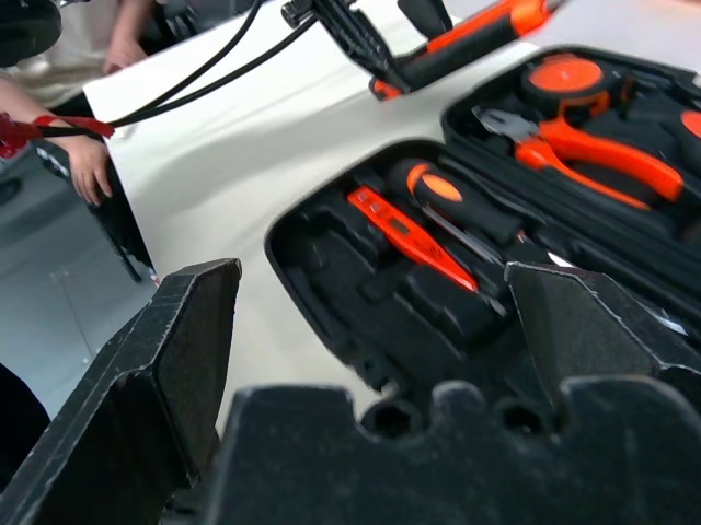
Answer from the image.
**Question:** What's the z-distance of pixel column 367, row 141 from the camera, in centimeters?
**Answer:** 34.2

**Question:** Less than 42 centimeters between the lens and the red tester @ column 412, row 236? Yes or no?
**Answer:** yes

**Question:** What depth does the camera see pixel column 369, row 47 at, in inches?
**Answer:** 9.4

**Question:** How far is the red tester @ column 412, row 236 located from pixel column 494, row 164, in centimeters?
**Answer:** 7.0

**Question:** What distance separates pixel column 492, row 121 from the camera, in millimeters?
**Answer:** 284

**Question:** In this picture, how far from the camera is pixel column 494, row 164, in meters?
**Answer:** 0.258

